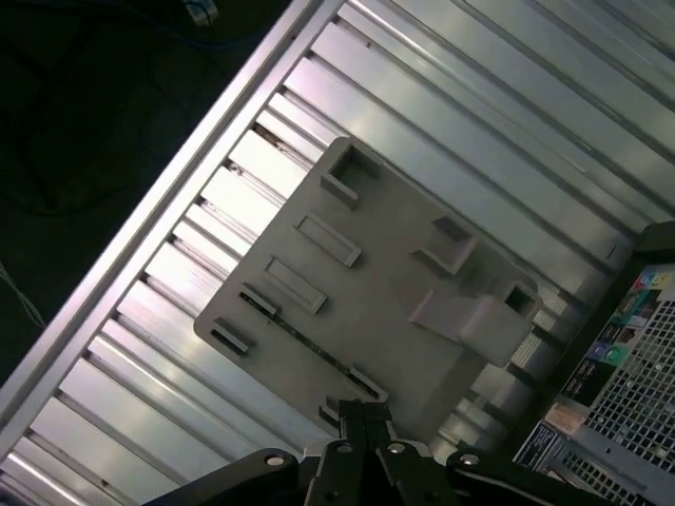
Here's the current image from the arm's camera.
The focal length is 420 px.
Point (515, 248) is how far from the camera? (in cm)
36.0 cm

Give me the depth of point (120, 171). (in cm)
114.5 cm

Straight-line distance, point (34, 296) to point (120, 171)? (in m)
0.418 m

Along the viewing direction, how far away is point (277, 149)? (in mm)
357 mm

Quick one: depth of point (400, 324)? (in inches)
13.7 in

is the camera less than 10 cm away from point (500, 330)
nope

